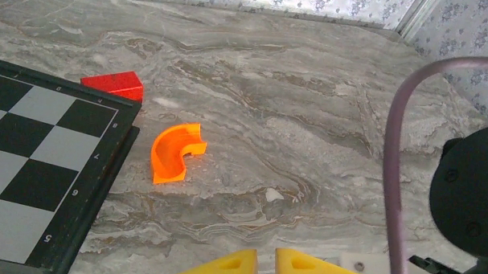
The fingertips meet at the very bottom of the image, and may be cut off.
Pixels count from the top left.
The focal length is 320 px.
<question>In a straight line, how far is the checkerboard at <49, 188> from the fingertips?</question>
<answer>Distance from the claw tips to the checkerboard at <49, 188> is estimated at 8.9 inches.</answer>
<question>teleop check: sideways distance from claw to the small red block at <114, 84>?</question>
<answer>To line the gripper up with the small red block at <114, 84>, it needs to move 6.7 inches to the left.</answer>
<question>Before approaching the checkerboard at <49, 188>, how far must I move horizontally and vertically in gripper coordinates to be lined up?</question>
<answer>To line the gripper up with the checkerboard at <49, 188> in its own frame, it should move 6.7 inches to the left and 2.5 inches down.</answer>
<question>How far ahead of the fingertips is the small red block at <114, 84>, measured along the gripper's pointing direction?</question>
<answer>The gripper's remaining advance to be level with the small red block at <114, 84> is 10.9 inches.</answer>
